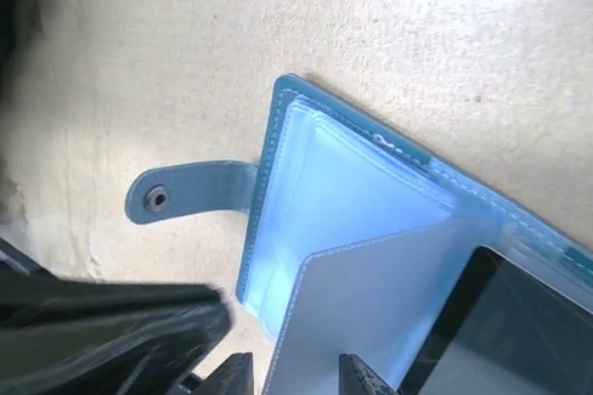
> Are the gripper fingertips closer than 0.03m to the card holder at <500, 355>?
No
